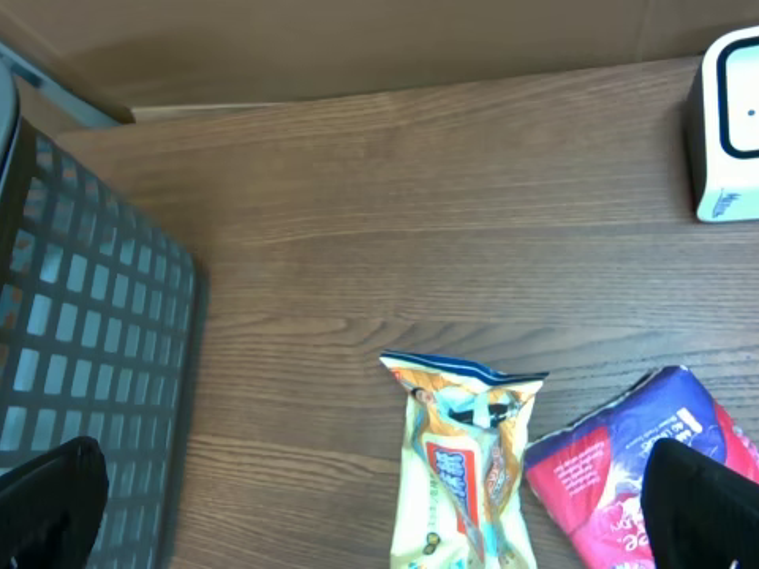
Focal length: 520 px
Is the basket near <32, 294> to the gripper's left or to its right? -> left
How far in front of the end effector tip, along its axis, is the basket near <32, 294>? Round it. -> approx. 9in
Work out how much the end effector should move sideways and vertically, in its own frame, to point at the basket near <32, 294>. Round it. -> left by 8in, down by 3in
